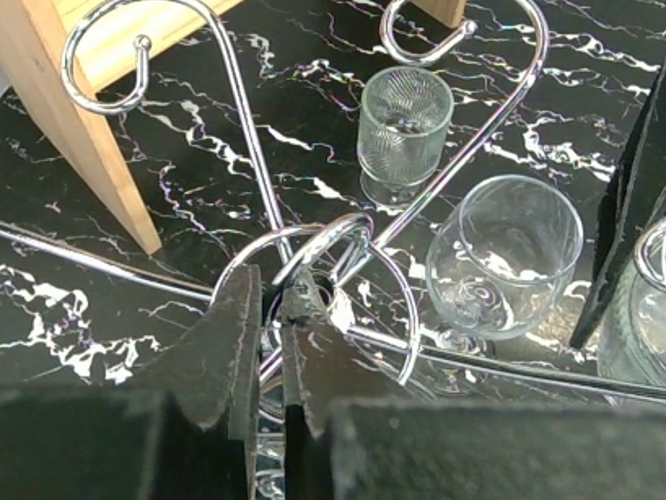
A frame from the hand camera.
Q1. Determine whether the spot at pixel x=72, y=165 is positioned at a distance of less than 20 cm from the camera.
A) Yes B) No
A1. B)

Q2. Which has the larger depth value, the spot at pixel x=183, y=251 or the spot at pixel x=456, y=12?
A) the spot at pixel x=183, y=251 B) the spot at pixel x=456, y=12
A2. B)

Q3. What's the depth to the spot at pixel x=580, y=93?
A) 62.3 cm B) 38.7 cm C) 14.9 cm D) 24.0 cm
A3. A)

Q4. If you stretched a string from the spot at pixel x=72, y=165 straight to the spot at pixel x=456, y=12, how long would it be?
A) 20.3 cm B) 10.0 cm C) 40.9 cm
A4. C)

Q5. Looking at this photo, what's the depth of the spot at pixel x=13, y=122?
A) 31.5 cm B) 210.0 cm C) 111.6 cm D) 59.3 cm
A5. D)

Q6. Looking at this photo, what's the depth of the spot at pixel x=375, y=274?
A) 111.2 cm B) 53.3 cm C) 25.6 cm
A6. B)

Q7. Now find how far the spot at pixel x=580, y=93 is from the spot at pixel x=375, y=274.
A) 39.6 cm B) 28.1 cm
A7. B)

Q8. Estimate the camera's range to the spot at pixel x=639, y=87.
A) 62.7 cm B) 40.3 cm
A8. A)

